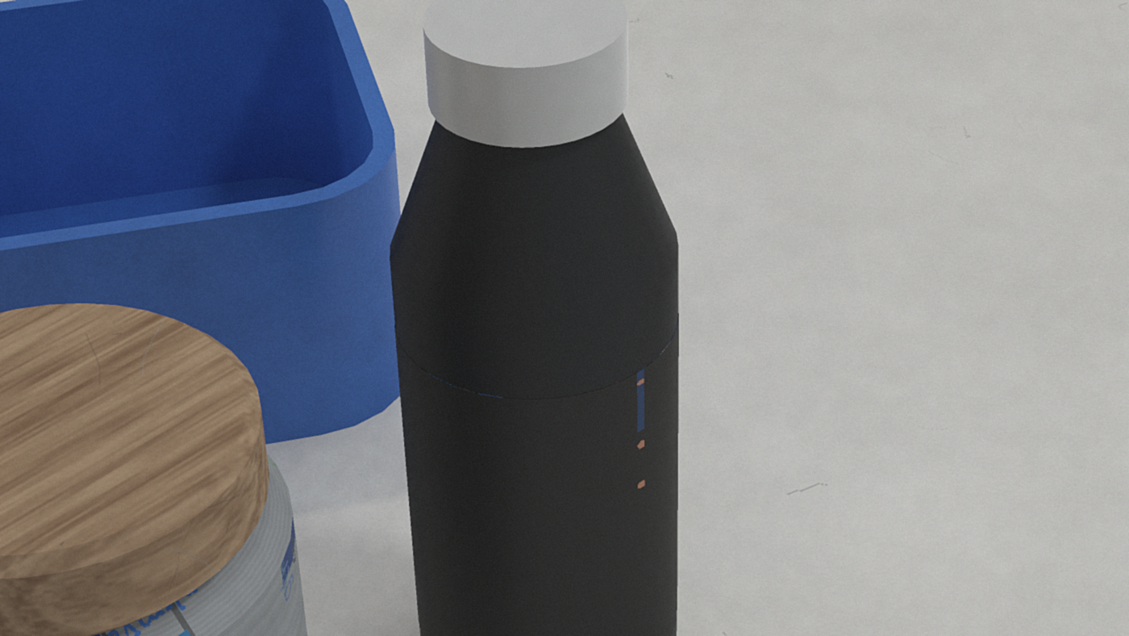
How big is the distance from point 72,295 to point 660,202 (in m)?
0.136

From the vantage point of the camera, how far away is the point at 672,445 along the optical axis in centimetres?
37.1

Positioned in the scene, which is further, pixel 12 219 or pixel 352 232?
pixel 12 219

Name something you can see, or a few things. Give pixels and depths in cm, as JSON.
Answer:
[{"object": "bottle", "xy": [537, 333], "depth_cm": 34.0}]

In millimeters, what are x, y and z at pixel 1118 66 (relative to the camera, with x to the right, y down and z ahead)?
(141, -64, 585)

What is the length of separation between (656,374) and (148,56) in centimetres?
20.8

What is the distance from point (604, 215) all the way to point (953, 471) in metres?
0.142

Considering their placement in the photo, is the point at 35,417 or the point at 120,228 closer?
the point at 35,417

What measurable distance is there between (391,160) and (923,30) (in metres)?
0.204

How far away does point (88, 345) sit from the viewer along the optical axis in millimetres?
319

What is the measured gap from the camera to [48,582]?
283 mm

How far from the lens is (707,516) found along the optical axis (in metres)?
0.443

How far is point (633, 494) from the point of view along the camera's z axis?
36.5 cm

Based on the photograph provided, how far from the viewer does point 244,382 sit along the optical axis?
1.022ft

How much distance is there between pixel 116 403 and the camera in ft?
1.009

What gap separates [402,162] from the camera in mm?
555

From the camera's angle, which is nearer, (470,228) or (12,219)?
(470,228)

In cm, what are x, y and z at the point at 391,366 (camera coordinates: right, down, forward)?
(-3.5, 1.0, 47.1)
